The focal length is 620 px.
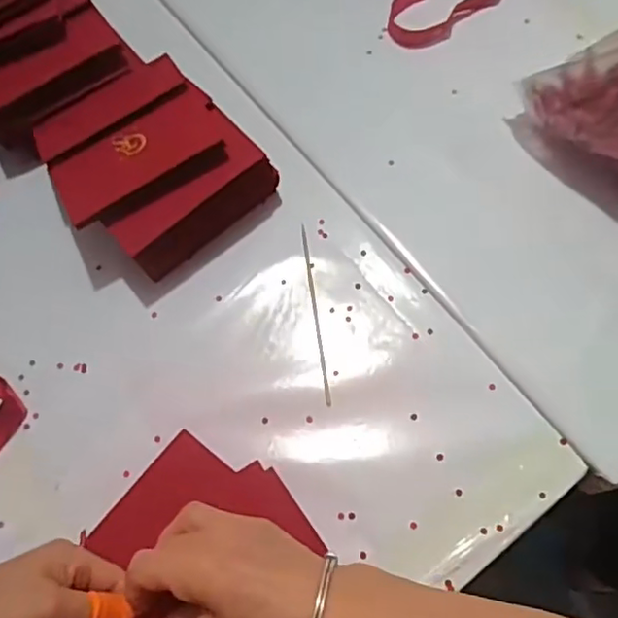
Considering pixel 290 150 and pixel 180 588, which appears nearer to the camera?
pixel 180 588

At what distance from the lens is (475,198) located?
1.822ft

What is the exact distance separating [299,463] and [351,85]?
0.370 m

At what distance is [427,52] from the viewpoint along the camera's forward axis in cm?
62.2

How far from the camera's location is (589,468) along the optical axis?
47.2 centimetres

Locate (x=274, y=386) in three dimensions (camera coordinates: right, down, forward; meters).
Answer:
(-0.028, 0.063, 0.507)

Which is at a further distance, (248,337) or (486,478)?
(248,337)

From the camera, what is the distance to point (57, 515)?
1.578ft

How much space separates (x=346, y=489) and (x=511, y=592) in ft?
3.059

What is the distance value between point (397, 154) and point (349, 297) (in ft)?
0.495

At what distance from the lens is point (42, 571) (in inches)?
13.22

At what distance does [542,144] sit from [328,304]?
25.4cm

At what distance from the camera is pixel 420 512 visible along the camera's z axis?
18.39 inches

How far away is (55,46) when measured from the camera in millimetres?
581

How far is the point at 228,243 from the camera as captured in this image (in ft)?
1.839

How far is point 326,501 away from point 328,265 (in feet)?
0.662

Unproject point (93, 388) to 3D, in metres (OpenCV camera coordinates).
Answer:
(-0.180, 0.066, 0.520)

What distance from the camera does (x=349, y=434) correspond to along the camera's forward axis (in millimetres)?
488

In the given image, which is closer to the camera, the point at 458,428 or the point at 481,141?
the point at 458,428

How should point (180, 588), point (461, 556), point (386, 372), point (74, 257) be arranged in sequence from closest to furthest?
point (180, 588) < point (461, 556) < point (386, 372) < point (74, 257)

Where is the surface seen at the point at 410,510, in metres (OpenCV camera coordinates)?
(0.077, 0.153, 0.468)

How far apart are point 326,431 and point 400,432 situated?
2.30 inches

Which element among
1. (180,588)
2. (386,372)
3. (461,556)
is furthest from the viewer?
(386,372)
